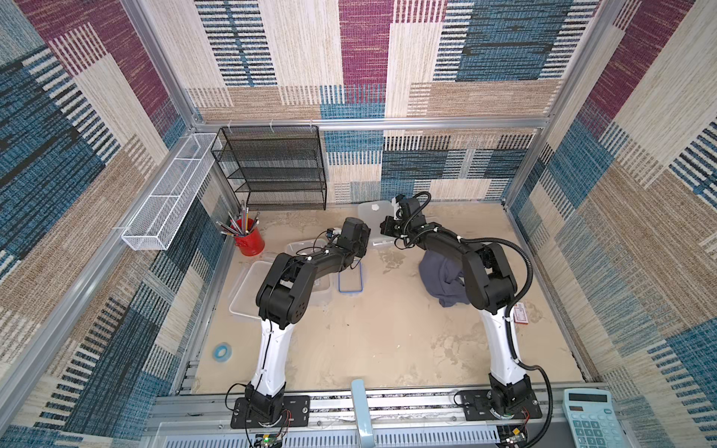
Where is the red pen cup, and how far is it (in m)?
(249, 238), 1.013 m
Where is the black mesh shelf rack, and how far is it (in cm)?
(271, 164), 111.2 cm
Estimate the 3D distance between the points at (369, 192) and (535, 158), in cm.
64.9
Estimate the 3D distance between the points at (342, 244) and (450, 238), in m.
0.306
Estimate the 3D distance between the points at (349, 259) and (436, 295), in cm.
33.6
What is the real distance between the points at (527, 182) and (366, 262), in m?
0.717
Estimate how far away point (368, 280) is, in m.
0.995
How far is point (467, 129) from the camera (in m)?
1.003
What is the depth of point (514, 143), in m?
1.051
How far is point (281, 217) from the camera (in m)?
1.196
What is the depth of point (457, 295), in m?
0.921
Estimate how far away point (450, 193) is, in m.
1.240
